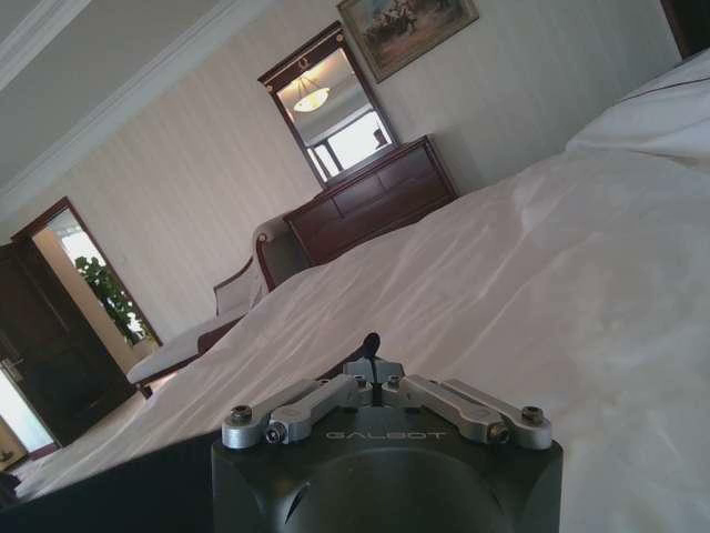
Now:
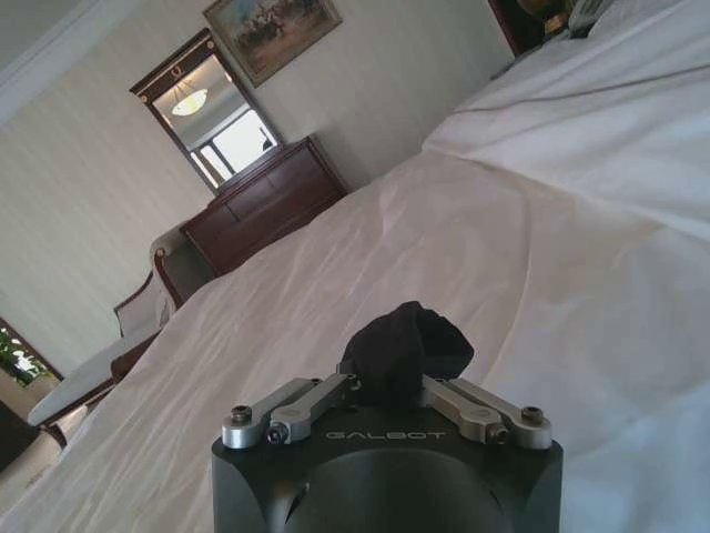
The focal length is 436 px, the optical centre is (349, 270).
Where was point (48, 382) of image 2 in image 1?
[150, 346]
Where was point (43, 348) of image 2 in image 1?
[150, 314]
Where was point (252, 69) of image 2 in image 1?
[377, 64]
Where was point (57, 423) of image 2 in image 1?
[150, 385]
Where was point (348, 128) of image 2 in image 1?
[470, 132]
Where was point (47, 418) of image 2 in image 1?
[142, 378]
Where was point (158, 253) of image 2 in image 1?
[260, 238]
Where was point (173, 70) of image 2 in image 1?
[300, 62]
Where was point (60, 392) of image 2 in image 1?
[157, 357]
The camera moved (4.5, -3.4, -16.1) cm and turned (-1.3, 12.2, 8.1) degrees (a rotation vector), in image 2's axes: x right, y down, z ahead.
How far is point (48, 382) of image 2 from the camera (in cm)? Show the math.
In image 1: (150, 346)
Lens distortion: small
With the camera's turn undone = (150, 346) rotated by (1.3, -12.2, -8.1) degrees = (40, 383)
Disparity in x = 40 − 48 = -8 px, too small to triangulate
Depth by eye ≈ 494.5 cm
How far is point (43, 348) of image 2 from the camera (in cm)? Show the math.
In image 1: (150, 314)
Lens distortion: small
With the camera's turn undone = (150, 314) rotated by (1.3, -12.2, -8.1) degrees = (34, 347)
Disparity in x = 34 − 43 = -9 px, too small to triangulate
Depth by eye ≈ 390.0 cm
